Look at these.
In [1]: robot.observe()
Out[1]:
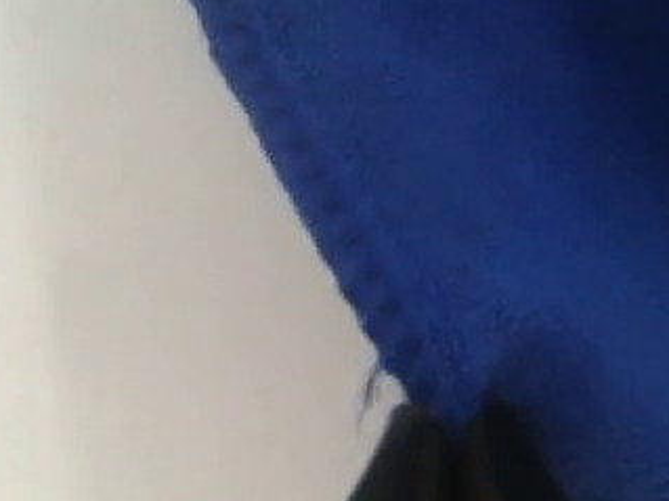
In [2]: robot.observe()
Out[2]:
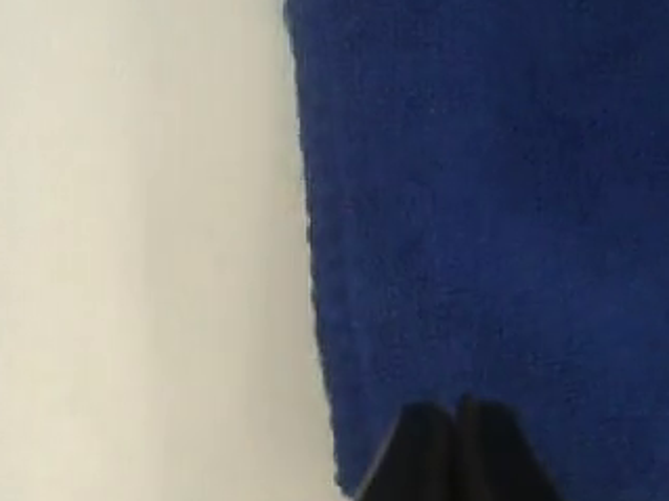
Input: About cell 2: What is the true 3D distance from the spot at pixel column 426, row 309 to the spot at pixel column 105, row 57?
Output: approximately 6.5 cm
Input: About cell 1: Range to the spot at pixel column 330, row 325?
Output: approximately 17.2 cm
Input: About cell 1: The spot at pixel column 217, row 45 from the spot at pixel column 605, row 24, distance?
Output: approximately 6.0 cm
